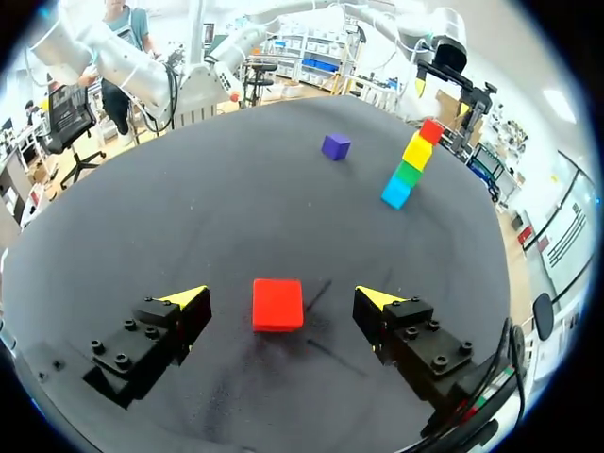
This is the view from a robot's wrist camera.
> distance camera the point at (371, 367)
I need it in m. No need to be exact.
0.11 meters, roughly.
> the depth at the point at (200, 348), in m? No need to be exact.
Approximately 0.11 meters.
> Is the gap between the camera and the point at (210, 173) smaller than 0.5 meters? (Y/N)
Y.
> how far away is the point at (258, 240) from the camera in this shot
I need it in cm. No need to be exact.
It's roughly 18 centimeters from the lens.
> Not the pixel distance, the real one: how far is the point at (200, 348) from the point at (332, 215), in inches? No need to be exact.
7 inches or so.
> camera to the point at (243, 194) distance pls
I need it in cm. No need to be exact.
About 21 centimeters from the camera.
